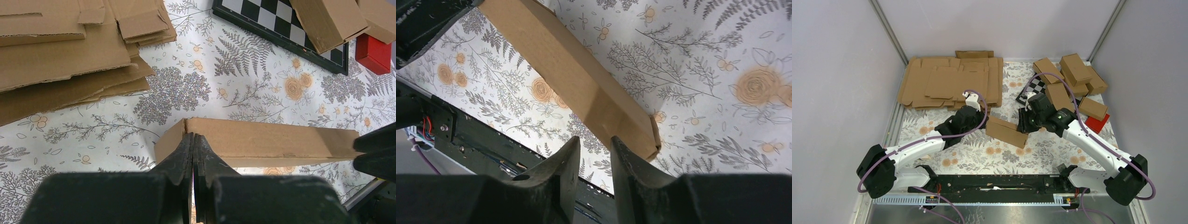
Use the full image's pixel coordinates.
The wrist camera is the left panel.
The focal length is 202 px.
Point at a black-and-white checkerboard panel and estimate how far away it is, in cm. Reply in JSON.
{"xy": [280, 24], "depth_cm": 36.9}
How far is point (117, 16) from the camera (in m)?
0.259
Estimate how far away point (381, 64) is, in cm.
45.9
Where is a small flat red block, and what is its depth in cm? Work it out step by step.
Location: (374, 53)
Edges: (371, 71), (374, 38)
Apparent span = sqrt((374 - 371)^2 + (71 - 38)^2) = 33 px
Real span ≈ 7.7 cm
Depth = focal length * real span / apparent span = 202 * 7.7 / 33 = 47.1 cm
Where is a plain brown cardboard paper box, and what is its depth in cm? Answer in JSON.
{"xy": [261, 142], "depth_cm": 16.9}
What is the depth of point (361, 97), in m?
0.452
